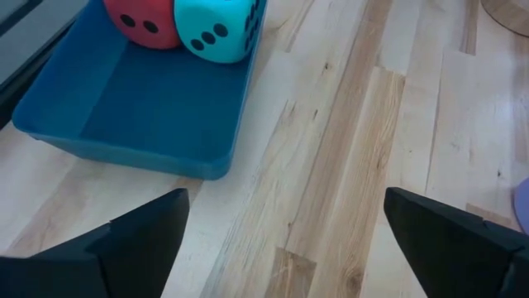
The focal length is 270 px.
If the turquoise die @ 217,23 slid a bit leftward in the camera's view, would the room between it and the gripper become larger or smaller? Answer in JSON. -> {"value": "larger"}
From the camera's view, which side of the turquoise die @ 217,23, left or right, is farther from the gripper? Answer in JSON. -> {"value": "left"}
